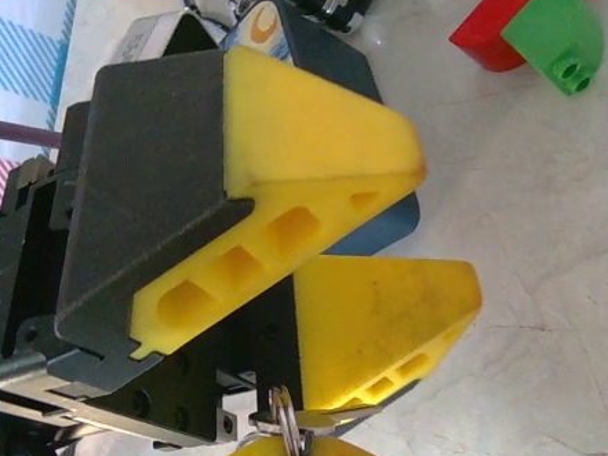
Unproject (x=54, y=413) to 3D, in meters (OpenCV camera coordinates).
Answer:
(-0.057, 0.042, 0.119)

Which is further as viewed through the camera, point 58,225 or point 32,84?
point 32,84

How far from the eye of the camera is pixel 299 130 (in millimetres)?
94

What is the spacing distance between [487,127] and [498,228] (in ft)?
0.17

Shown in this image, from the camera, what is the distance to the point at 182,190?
0.09m

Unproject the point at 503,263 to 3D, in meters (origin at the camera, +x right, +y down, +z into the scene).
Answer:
(0.092, 0.017, 0.251)

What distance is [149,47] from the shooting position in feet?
0.59

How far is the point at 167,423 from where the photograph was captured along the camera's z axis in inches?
5.16

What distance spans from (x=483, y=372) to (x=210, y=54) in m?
0.20

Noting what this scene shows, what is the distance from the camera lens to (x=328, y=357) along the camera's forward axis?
15.9cm

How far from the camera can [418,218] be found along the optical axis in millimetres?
285

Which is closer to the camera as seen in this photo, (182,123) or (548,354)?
(182,123)

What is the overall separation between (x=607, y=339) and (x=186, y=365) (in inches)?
6.67

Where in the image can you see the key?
[294, 420]

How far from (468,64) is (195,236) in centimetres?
23.6

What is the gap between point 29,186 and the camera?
128mm

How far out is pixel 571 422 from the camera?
219mm

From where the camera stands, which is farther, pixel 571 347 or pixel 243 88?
pixel 571 347
